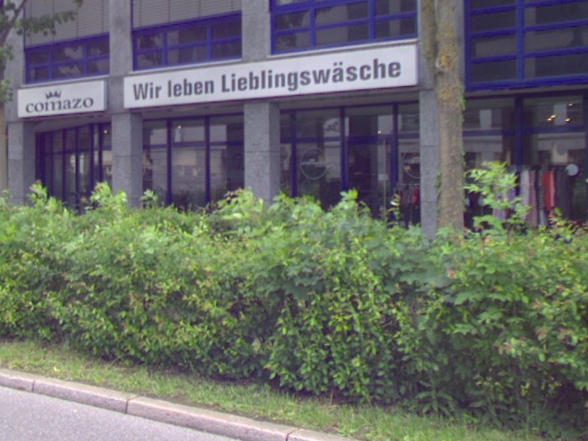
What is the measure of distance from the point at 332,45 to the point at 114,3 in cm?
579

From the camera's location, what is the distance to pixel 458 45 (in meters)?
11.2

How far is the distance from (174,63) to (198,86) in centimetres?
115

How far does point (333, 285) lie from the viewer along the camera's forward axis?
18.3 feet

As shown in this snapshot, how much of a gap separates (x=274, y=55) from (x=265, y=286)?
39.3 ft

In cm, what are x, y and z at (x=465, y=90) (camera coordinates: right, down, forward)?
(213, -164, 1128)

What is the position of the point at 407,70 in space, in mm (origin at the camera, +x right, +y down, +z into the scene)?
(1952, -2622, 15526)

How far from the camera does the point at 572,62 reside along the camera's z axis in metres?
15.1

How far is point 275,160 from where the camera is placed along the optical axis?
17.4 m

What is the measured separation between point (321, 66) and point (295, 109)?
11.9 feet

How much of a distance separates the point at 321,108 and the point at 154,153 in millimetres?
8767

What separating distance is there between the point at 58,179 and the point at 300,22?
1307 centimetres

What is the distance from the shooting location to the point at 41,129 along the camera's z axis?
24750 mm

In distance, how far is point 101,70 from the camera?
19.5 m

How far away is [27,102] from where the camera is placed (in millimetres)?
20477

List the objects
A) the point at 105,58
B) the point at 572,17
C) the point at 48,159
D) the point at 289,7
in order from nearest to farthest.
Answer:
the point at 572,17, the point at 289,7, the point at 105,58, the point at 48,159

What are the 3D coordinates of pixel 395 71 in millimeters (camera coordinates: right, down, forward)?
(1772, -2634, 15620)

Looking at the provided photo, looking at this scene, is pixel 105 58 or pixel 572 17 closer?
pixel 572 17

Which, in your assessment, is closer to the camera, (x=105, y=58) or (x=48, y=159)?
(x=105, y=58)

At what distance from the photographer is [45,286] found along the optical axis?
728 cm

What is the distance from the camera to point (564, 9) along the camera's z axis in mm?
15066

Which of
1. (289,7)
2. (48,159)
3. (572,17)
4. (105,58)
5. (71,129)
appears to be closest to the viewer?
(572,17)
